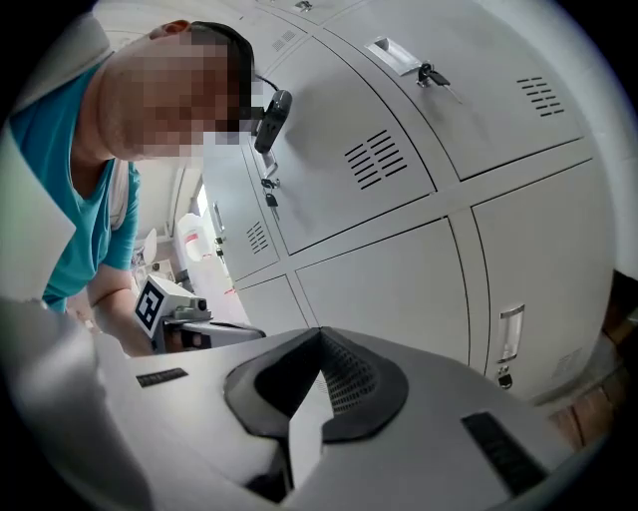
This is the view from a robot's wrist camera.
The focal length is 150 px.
Could you estimate how far pixel 416,200 is from the camera in meters? Round it. Answer: ~0.16 m
Next: pixel 433,185 or pixel 195,243, which is closer to the camera? Answer: pixel 433,185
Checking: how far is pixel 344,267 from pixel 208,214 in meters? Round it. Answer: ~2.94 m
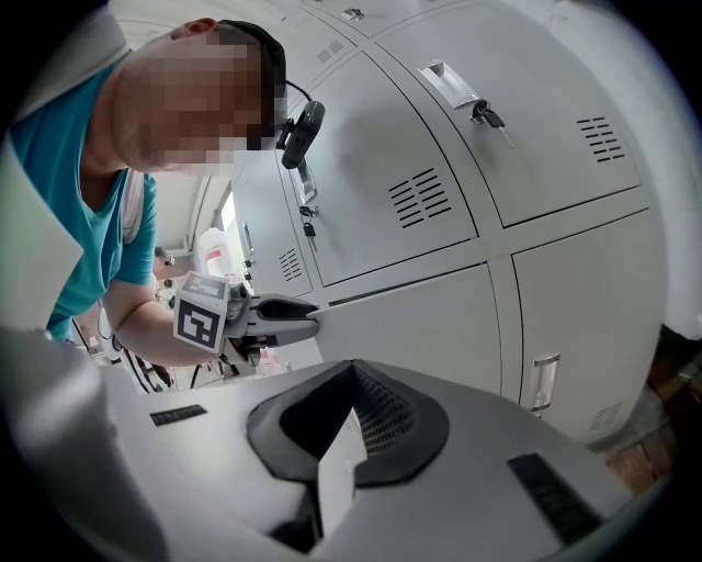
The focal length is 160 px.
Could you estimate how far pixel 420,341 is from the camera in meters? Round it. Answer: ~0.22 m
Next: pixel 208,215 or pixel 242,338, which is closer to the camera? Answer: pixel 242,338
Checking: how far is pixel 487,254 from pixel 242,338 in meters? Round it. Answer: ~0.32 m
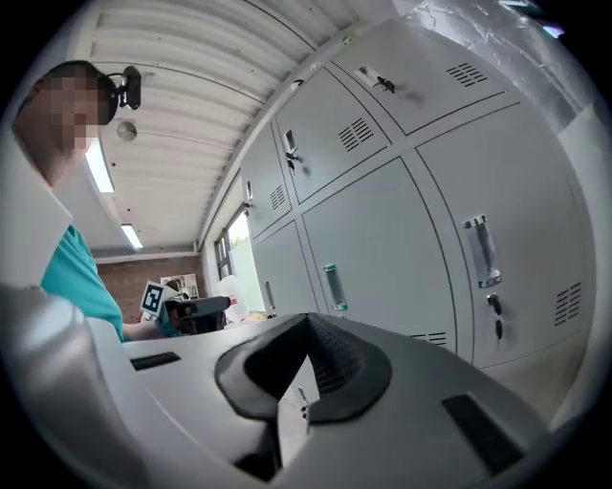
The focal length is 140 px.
Could you estimate how far pixel 412,250 is from the camera in meters? Round it. Answer: ~0.21 m
Next: pixel 182,278 or pixel 245,125, which is closer to the camera? Answer: pixel 245,125
Checking: how far is pixel 182,278 from pixel 245,308 in meters? Round it. Answer: ~3.35 m
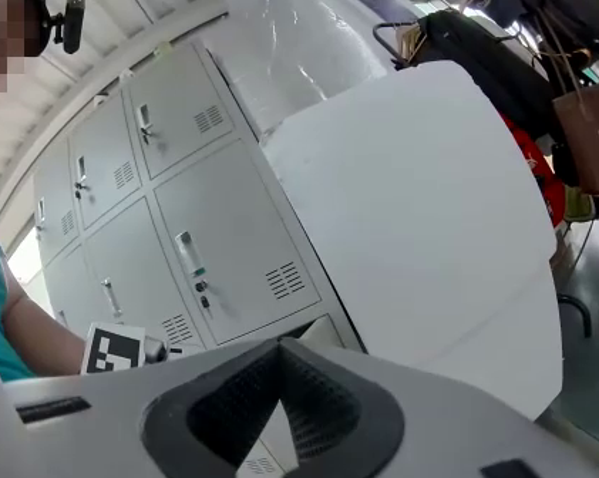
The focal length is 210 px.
Could you estimate how far pixel 391,105 is from the camera in meters? Round it. Answer: ~0.35 m
Next: pixel 420,127 or pixel 130,263, which is closer to the camera? Answer: pixel 420,127
Checking: how far is pixel 130,263 from pixel 420,127 in meters? Round it. Answer: ~0.72 m
